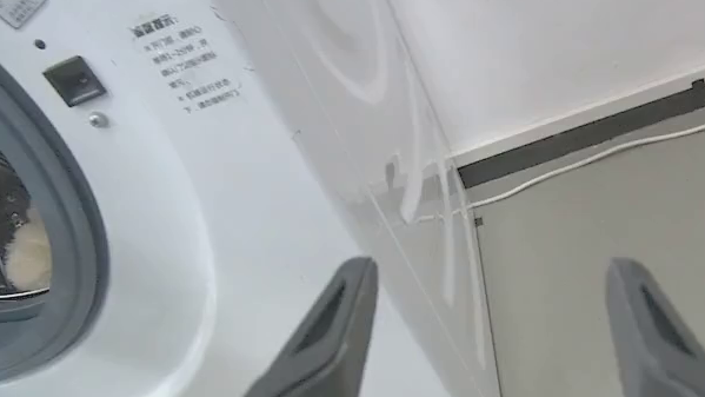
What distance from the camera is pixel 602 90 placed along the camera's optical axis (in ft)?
2.75

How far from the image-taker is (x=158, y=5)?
286 millimetres

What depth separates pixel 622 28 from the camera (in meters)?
0.79

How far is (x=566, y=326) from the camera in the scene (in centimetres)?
65.1

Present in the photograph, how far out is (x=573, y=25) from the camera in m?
0.79

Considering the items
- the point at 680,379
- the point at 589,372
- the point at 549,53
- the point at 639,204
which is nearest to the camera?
the point at 680,379

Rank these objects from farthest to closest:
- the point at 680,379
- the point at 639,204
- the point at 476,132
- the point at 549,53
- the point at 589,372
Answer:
the point at 476,132, the point at 549,53, the point at 639,204, the point at 589,372, the point at 680,379

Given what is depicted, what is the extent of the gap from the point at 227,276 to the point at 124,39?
0.480 feet

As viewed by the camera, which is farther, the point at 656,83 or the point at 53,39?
the point at 656,83

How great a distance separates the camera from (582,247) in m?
0.74

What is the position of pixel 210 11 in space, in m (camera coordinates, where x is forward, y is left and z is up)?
(0.285, 0.062, 0.084)

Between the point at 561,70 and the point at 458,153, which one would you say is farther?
the point at 458,153

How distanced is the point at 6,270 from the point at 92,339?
6.21 inches

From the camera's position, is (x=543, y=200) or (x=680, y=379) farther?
(x=543, y=200)

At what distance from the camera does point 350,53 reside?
0.48 meters

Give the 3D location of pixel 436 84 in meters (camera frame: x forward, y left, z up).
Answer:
(0.873, -0.126, 0.172)

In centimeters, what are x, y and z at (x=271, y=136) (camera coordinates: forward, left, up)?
(31.7, 4.0, 3.2)

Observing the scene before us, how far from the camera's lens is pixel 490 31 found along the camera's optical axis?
819 millimetres

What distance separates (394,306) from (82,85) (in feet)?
0.70

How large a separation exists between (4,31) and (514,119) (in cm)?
70.6

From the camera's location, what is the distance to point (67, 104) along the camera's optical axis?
338 millimetres

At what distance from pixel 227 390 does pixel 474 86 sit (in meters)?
0.60

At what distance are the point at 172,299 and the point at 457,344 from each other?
0.755 feet
